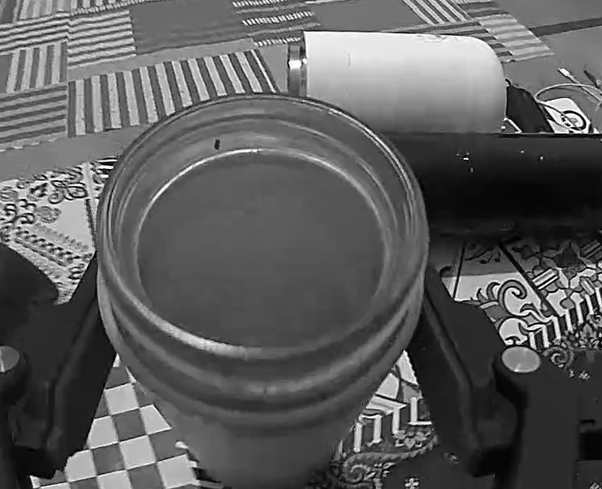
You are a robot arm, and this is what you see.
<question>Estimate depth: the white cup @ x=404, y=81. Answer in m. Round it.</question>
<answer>0.29 meters</answer>
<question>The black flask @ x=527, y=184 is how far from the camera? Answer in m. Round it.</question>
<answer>0.28 meters</answer>
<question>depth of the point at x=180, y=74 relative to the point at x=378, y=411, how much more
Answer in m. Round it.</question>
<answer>0.46 meters</answer>
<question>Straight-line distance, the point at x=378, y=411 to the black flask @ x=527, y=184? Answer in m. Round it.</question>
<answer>0.15 meters</answer>
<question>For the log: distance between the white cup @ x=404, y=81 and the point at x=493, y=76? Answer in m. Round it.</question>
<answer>0.06 meters</answer>
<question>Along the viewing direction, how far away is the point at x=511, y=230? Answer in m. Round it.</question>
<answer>0.30 meters</answer>
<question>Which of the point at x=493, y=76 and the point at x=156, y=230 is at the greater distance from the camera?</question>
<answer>the point at x=493, y=76</answer>
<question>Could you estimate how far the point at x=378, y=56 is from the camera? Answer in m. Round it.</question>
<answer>0.30 meters</answer>
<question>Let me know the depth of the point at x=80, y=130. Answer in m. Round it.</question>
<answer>0.63 meters</answer>
